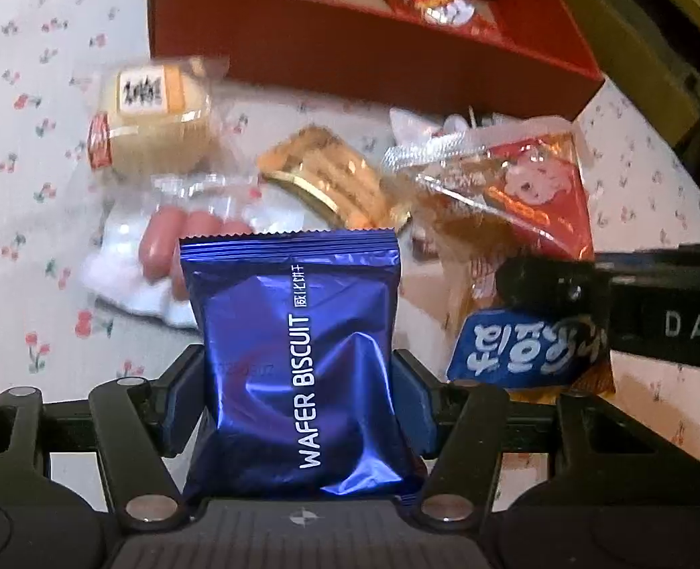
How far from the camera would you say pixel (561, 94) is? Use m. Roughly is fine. 0.29 m
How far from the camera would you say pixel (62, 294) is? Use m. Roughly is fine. 0.20 m
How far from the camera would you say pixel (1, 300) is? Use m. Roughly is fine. 0.19 m
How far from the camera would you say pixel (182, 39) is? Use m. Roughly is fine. 0.25 m
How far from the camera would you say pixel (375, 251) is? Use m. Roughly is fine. 0.17 m
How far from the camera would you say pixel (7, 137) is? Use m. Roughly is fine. 0.22 m
